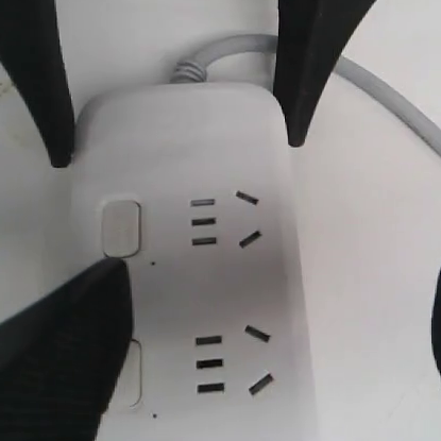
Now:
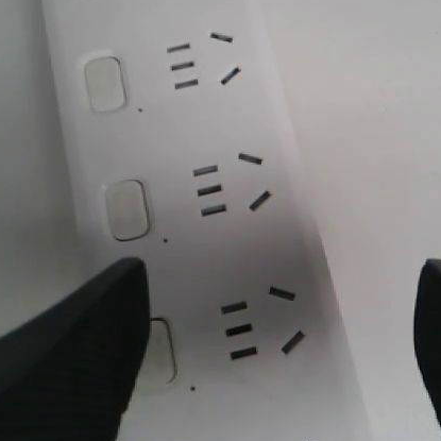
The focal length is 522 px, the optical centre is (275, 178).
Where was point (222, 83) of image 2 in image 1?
[250, 390]
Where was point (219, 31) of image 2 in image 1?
[255, 324]
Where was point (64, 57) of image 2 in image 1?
hidden
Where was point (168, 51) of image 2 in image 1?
[196, 341]
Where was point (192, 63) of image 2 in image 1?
[220, 360]
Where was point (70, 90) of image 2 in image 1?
hidden
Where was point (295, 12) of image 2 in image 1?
[334, 276]
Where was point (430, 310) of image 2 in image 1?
on the gripper
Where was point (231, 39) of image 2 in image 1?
[266, 337]
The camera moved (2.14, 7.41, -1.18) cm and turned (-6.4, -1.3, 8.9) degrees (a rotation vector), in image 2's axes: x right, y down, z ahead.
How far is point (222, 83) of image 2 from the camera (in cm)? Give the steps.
In image 1: (250, 390)
Lens distortion: small
With the camera's turn undone = (250, 390) rotated by (6.4, 1.3, -8.9) degrees = (290, 325)
Shift in y = 325 - 83 = 242 px
Pixels from centre = 325 - 178 = 147 px
Depth = (focal length * move down - pixels from centre * move ahead) / shift = (522 * 7.41 - 147 * (-1.18)) / 242 = (3868.02 - (-173.46)) / 242 = 4041.48 / 242 = 16.7 cm
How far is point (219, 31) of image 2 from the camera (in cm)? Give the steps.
In image 1: (255, 324)
Lens distortion: small
With the camera's turn undone = (255, 324) rotated by (6.4, 1.3, -8.9) degrees = (285, 263)
Shift in y = 263 - 31 = 232 px
Pixels from centre = 263 - 178 = 85 px
Depth = (focal length * move down - pixels from centre * move ahead) / shift = (522 * 7.41 - 85 * (-1.18)) / 232 = (3868.02 - (-100.3)) / 232 = 3968.32 / 232 = 17.1 cm
